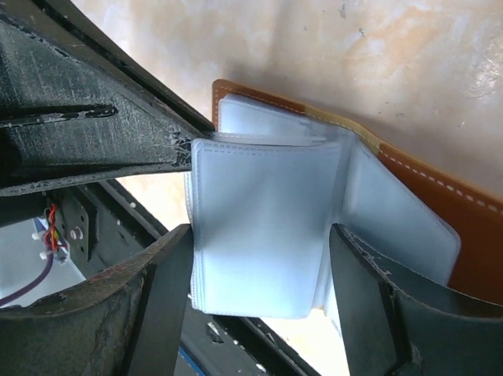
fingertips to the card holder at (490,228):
85 mm
